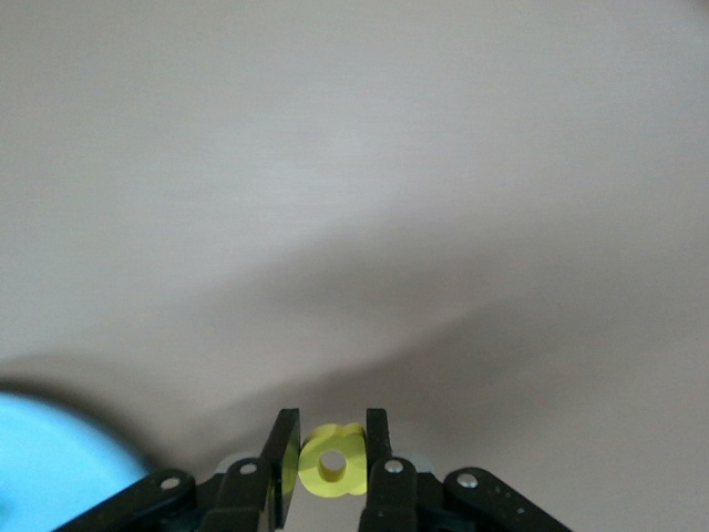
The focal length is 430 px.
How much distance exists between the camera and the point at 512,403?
216mm

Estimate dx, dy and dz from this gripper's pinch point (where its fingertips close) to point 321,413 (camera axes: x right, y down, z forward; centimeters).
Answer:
(-0.8, 1.0, 5.2)

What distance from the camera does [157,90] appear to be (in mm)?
199

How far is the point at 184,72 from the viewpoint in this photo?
19.8cm

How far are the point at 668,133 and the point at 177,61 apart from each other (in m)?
0.234

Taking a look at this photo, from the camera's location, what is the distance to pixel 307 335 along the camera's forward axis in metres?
0.212

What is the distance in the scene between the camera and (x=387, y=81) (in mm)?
199

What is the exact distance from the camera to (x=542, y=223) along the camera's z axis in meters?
0.207

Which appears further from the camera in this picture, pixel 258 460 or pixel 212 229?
pixel 212 229

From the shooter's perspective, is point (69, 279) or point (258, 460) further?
point (69, 279)

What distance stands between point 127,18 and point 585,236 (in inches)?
9.39

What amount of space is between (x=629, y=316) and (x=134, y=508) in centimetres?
22.1

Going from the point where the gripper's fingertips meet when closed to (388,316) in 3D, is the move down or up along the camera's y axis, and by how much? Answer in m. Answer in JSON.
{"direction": "up", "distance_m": 0.040}

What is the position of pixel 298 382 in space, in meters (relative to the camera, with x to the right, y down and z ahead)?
(-0.030, 0.056, 0.214)

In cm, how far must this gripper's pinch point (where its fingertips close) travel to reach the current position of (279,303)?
7.1

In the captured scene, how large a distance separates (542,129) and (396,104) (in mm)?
70

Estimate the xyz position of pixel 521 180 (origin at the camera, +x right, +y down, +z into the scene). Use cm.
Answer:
(7.8, -4.3, 20.5)

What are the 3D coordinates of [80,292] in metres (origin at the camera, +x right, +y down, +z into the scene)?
(-0.136, 0.010, 0.208)

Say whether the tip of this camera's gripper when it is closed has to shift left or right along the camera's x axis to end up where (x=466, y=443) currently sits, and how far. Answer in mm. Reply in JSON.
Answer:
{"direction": "right", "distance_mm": 66}

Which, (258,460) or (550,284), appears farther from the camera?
(550,284)

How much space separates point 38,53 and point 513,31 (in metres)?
0.220

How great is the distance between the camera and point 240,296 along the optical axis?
0.687ft

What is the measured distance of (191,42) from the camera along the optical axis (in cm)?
19.7

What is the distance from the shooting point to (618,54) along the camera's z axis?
0.653 ft

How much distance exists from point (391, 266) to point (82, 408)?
0.561 feet
